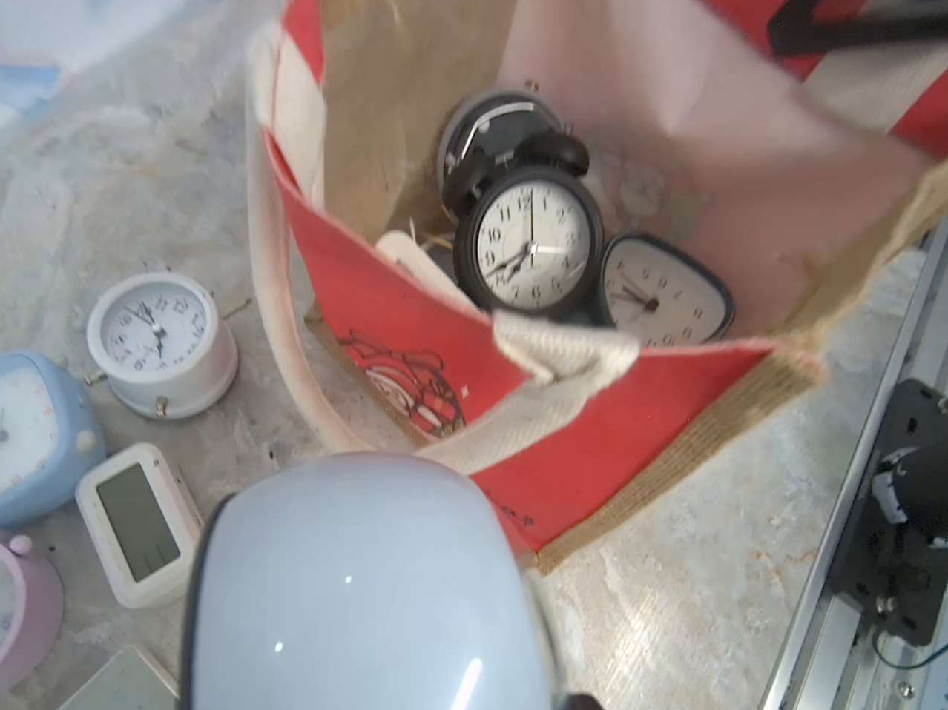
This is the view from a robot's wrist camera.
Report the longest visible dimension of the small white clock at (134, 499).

About 9.1 cm.

